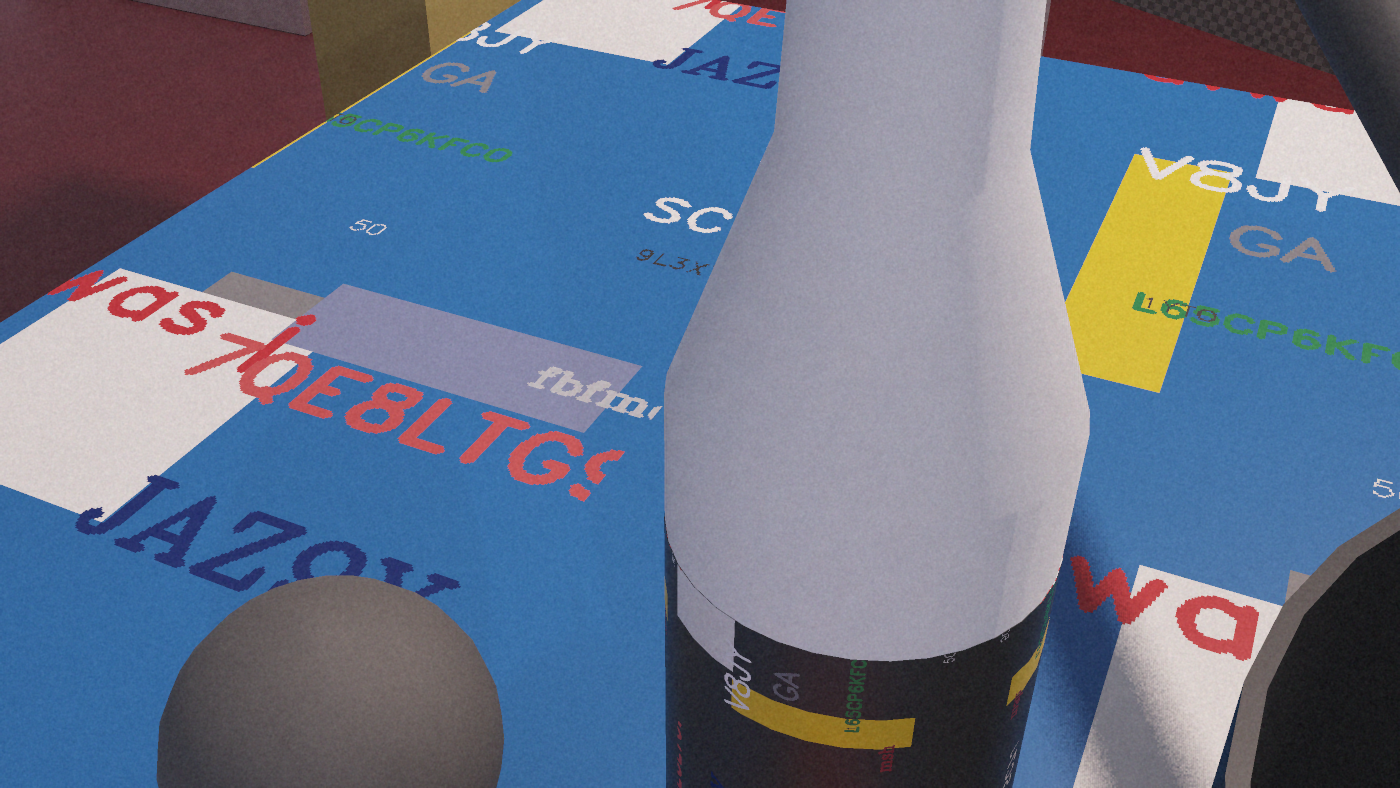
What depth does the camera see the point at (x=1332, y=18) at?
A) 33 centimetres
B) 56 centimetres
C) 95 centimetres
A) 33 centimetres
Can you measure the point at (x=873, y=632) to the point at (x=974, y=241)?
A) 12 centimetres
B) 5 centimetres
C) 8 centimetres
B) 5 centimetres
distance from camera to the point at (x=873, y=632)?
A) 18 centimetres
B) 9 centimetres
A) 18 centimetres
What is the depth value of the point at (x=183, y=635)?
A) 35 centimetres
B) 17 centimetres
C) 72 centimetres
A) 35 centimetres
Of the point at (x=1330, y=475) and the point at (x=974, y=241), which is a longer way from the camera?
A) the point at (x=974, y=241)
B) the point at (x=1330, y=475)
B) the point at (x=1330, y=475)
